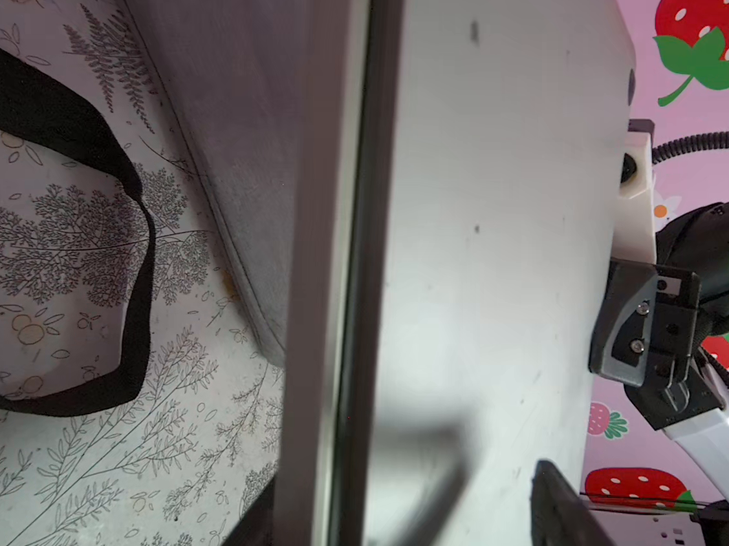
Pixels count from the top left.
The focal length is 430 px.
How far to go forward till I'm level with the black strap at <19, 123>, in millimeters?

About 162 millimeters.

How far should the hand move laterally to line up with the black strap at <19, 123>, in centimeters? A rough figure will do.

Left: 21 centimeters.

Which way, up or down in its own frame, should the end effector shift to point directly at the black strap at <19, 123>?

Up.

